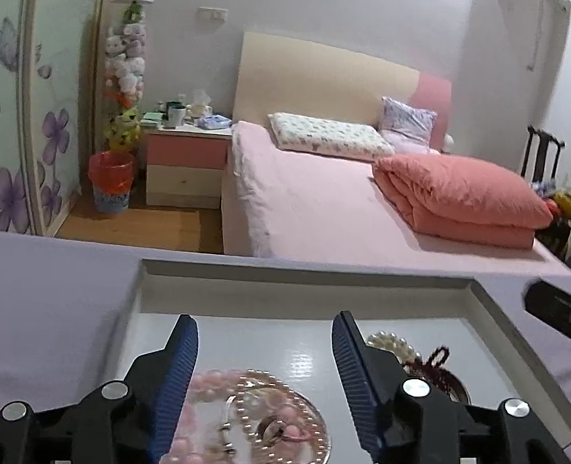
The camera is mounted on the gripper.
| foreground pick, the surface at (363, 270) vs the surface at (358, 6) | the surface at (363, 270) |
| the surface at (128, 109) depth from viewpoint | 6 feet |
| farther from viewpoint the surface at (137, 332) vs the surface at (529, 162) | the surface at (529, 162) |
| farther of the surface at (482, 260) and the surface at (87, 154) | the surface at (87, 154) |
| distance from the surface at (529, 162) to the surface at (482, 260) | 6 feet |
